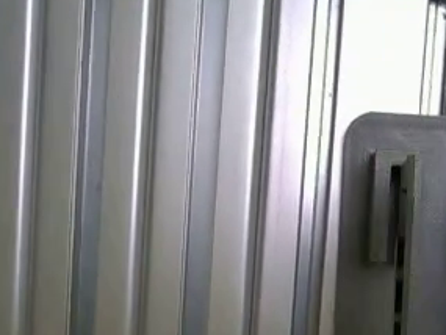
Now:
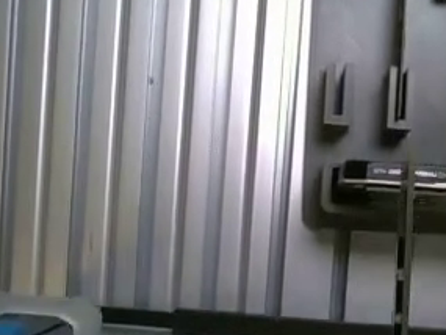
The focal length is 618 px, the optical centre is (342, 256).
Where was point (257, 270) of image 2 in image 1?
out of view
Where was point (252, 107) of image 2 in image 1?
out of view
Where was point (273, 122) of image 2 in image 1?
out of view
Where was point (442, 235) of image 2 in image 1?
out of view
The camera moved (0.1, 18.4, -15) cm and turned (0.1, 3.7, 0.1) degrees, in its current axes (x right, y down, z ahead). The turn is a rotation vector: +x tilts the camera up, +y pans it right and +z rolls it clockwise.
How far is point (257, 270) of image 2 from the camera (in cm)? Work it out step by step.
Same point in image 1: out of view, so can't triangulate
Estimated depth ~ 37.6 cm
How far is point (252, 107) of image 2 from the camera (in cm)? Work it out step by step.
Same point in image 1: out of view, so can't triangulate
Estimated depth ~ 37.0 cm
